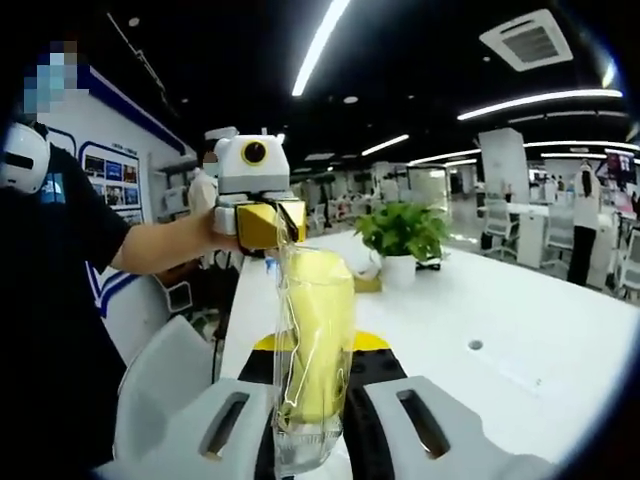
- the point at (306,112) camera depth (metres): 3.46
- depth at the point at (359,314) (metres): 0.62
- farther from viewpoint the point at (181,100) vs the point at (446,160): point at (446,160)
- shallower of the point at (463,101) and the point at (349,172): point at (463,101)
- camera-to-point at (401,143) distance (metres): 4.99
